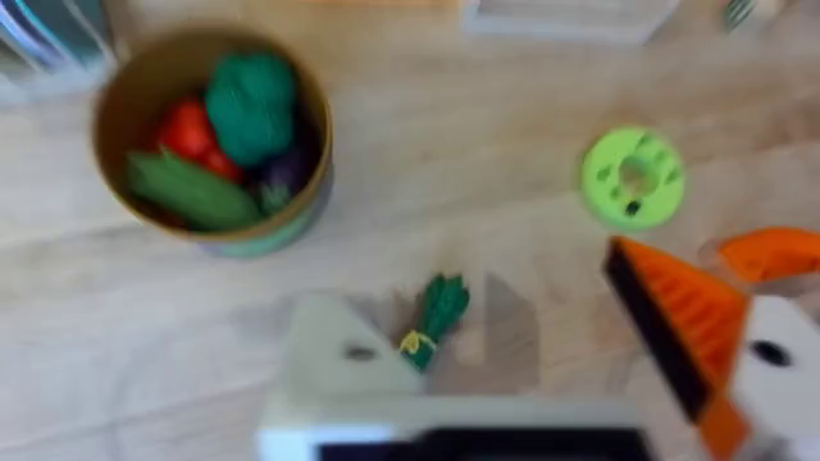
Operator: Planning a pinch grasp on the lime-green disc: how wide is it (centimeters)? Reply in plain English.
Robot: Looks like 9.1 cm.
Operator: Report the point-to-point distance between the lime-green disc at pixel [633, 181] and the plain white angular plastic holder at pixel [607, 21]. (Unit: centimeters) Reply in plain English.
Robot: It's about 15.5 cm.
